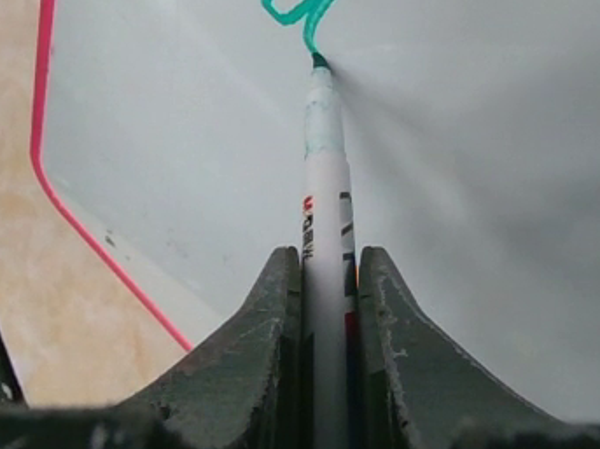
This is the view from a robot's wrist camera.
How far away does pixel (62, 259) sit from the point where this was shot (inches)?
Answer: Roughly 15.1 inches.
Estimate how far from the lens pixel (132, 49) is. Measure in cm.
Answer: Roughly 23.5 centimetres.
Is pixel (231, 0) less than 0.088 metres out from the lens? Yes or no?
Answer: No.
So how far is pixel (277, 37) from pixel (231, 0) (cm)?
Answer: Roughly 1.5 centimetres.
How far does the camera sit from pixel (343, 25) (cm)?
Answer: Roughly 17.3 centimetres.
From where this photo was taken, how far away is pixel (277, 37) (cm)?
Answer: Roughly 18.9 centimetres.
